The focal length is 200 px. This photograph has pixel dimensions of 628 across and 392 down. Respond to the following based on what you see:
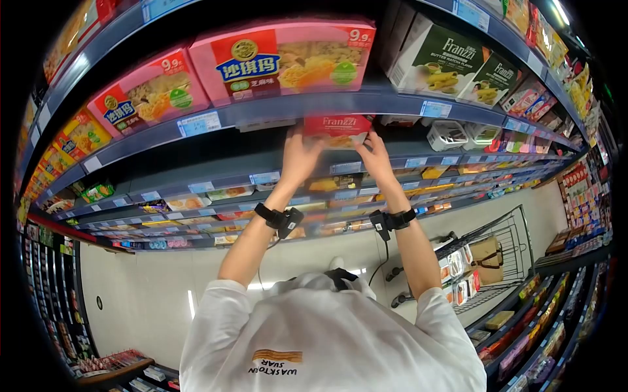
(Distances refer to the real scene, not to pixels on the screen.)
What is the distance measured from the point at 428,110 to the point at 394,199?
0.201 m

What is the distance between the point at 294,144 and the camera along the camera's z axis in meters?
0.407

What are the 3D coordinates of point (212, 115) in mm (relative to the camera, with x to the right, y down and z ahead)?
(-175, -132, 276)

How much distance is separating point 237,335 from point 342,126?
0.450 m

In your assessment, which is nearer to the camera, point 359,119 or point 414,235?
point 414,235

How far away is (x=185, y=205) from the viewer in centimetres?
64.5

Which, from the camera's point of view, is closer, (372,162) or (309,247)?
(372,162)

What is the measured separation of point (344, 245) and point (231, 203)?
94.9cm

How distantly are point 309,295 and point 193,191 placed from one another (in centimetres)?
42.9

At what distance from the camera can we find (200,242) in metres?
1.218

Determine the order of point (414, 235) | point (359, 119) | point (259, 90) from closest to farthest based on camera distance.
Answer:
point (259, 90)
point (414, 235)
point (359, 119)

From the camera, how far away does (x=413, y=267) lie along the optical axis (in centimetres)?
37.2

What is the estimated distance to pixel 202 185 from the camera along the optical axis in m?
0.498

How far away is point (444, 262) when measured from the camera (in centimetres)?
96.4

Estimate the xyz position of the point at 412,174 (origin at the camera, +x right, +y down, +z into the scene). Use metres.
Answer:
(0.379, -0.088, 0.759)

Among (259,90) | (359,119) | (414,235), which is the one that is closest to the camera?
(259,90)

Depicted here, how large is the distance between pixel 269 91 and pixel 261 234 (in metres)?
0.257

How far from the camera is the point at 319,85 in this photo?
0.898 ft

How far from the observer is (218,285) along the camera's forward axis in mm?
312

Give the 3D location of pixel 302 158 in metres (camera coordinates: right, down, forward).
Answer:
(-0.034, -0.073, 0.389)

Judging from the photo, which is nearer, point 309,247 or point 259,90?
point 259,90

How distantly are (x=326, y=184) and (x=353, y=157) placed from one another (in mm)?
189

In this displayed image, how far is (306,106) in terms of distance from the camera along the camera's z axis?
1.839 feet
